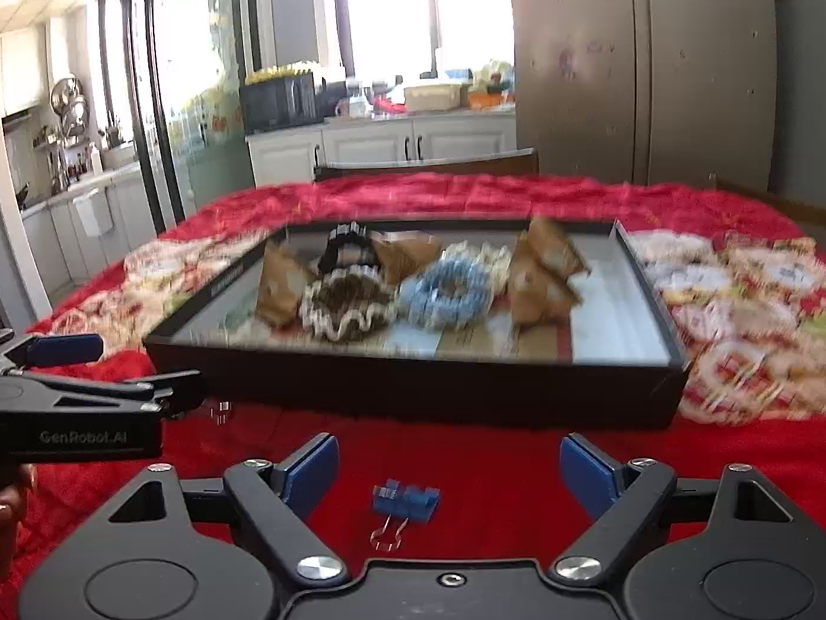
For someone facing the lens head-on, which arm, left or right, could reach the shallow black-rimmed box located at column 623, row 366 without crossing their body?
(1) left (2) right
1

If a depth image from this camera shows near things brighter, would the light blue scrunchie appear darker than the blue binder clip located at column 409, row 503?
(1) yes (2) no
1

